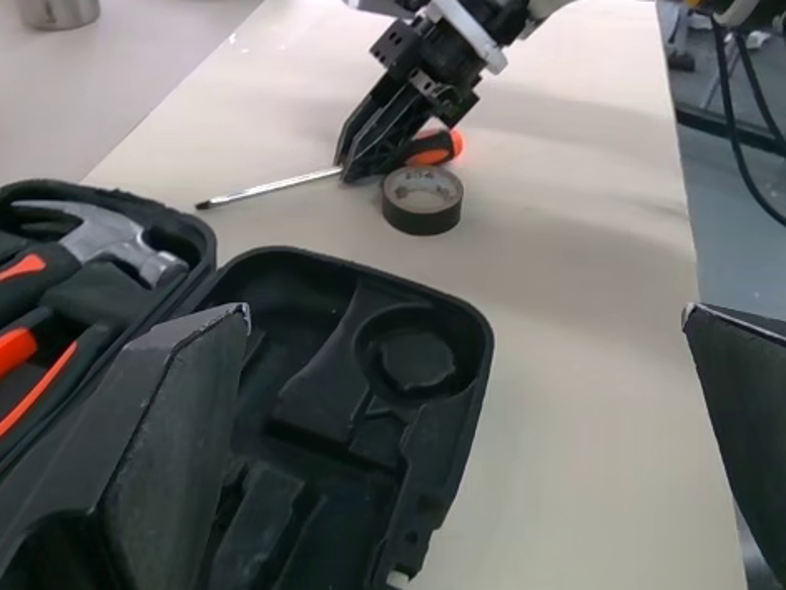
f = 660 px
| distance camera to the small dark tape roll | 16.1 inches. |
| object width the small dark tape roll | 1.9 inches. |
